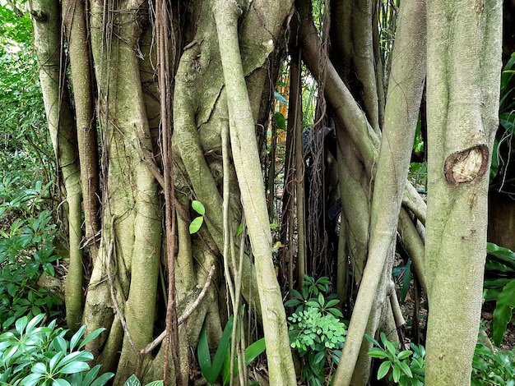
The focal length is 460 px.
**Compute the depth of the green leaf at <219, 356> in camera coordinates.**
Somewhere near 139.0 centimetres.

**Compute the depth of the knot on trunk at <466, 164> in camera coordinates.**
Somewhere near 97.0 centimetres.

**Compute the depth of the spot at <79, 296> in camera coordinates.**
Somewhere near 154.3 centimetres.

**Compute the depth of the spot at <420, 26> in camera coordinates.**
Somewhere near 120.1 centimetres.

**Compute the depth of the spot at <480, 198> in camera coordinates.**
Somewhere near 97.4 centimetres.

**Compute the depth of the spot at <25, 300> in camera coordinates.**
Somewhere near 152.1 centimetres.

